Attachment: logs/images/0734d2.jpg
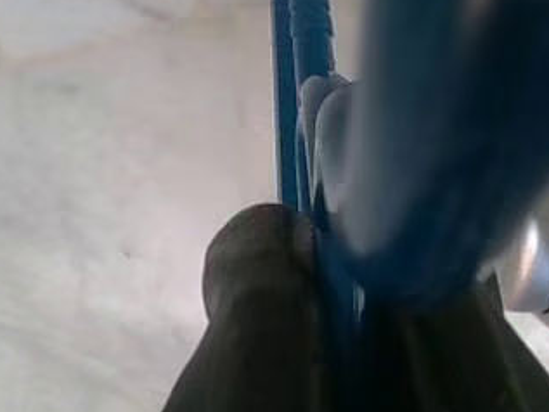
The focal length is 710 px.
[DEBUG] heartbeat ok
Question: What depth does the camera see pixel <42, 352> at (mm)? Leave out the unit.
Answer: 724

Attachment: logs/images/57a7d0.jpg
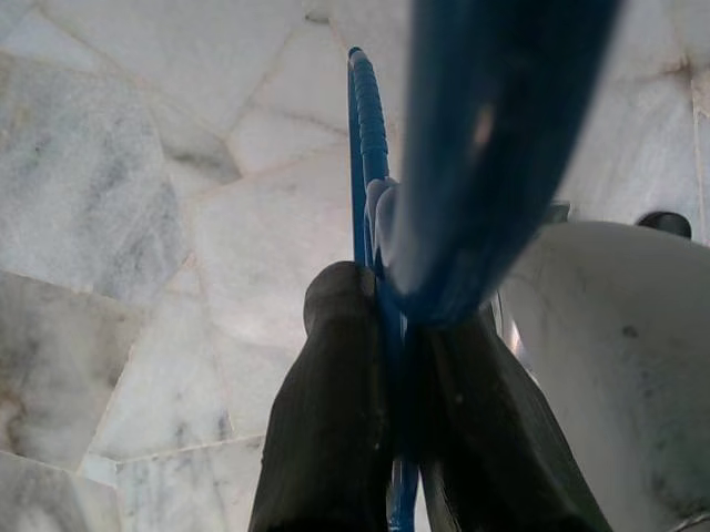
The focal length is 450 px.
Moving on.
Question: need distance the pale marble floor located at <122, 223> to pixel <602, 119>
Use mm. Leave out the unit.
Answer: 699

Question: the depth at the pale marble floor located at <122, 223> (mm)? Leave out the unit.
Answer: 698

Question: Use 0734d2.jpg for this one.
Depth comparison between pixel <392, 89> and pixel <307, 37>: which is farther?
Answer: pixel <307, 37>

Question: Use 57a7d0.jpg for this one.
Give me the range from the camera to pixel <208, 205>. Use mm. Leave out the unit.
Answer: 673

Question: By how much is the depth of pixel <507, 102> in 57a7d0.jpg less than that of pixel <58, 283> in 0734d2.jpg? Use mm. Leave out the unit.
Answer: 642

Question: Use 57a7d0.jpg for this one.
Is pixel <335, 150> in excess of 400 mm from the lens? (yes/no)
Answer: Yes.

